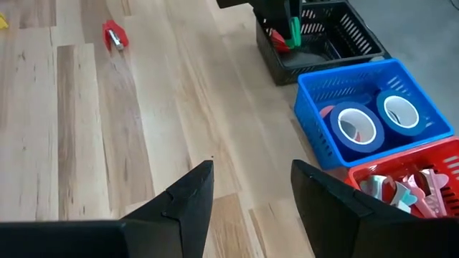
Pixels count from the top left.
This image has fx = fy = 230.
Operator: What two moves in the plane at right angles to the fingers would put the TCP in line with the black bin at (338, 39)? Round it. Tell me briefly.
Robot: The offset is 15 centimetres right and 6 centimetres up.
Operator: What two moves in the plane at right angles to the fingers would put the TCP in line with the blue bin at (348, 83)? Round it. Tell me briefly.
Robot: The offset is 14 centimetres right and 1 centimetre up.
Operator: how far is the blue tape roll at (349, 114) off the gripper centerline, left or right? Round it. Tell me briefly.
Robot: That's 12 centimetres right.
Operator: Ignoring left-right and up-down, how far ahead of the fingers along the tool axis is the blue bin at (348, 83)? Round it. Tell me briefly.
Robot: Close to 21 centimetres.
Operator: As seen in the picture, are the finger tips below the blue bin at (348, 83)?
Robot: Yes.
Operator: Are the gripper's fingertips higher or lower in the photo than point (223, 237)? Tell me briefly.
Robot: The gripper's fingertips are higher in the photo.
